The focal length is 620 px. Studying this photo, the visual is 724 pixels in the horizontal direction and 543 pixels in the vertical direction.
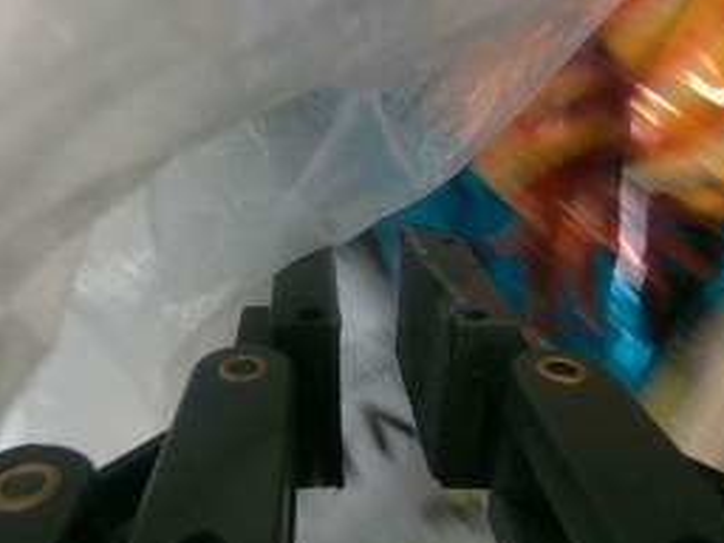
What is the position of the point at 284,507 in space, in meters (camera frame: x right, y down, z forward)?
(-0.007, 0.022, 0.055)

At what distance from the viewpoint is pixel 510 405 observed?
7.5cm

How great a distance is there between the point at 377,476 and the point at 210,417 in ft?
0.308

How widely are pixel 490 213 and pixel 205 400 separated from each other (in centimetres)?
12.9

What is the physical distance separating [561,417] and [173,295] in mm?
123

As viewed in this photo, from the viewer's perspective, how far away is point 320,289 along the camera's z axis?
0.309 ft

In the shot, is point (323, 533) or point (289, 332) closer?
point (289, 332)

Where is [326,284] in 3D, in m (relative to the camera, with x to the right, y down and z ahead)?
(-0.006, 0.002, 0.096)

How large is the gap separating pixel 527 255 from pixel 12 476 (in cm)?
14.8

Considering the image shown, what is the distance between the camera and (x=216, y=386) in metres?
0.073

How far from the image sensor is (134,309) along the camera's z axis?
0.549 ft

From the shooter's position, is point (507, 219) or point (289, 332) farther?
point (507, 219)

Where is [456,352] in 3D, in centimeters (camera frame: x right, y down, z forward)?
(1.3, 1.1, 8.3)

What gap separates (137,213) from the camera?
17.8 centimetres

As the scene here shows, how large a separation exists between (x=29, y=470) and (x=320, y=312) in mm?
42

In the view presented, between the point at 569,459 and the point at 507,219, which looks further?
the point at 507,219

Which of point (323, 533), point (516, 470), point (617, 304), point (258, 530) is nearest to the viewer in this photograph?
point (258, 530)

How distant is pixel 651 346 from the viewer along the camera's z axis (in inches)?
6.91

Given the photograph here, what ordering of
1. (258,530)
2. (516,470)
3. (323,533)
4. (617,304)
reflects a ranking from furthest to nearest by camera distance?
1. (617,304)
2. (323,533)
3. (516,470)
4. (258,530)

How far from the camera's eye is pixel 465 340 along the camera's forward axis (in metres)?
0.082

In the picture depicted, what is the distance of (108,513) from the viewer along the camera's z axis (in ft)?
0.204

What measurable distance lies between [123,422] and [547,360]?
0.390 feet

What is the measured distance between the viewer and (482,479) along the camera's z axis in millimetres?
88
